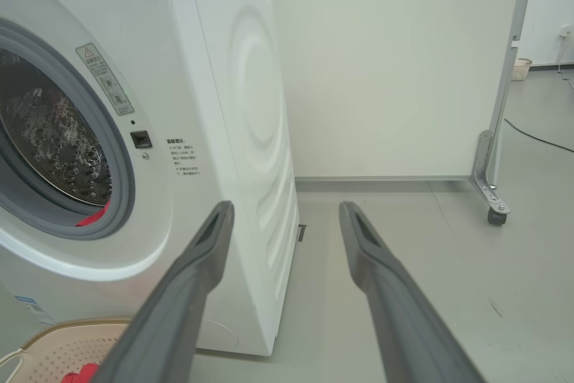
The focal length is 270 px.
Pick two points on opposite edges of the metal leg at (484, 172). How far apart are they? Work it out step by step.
Physical size ≈ 25.1 cm
Edge pixels: (478, 143), (496, 224)
Apparent size = sqrt((496 - 478)^2 + (224 - 143)^2) = 83 px
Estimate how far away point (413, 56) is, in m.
0.72
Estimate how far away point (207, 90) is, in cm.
28.8
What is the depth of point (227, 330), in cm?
49.2
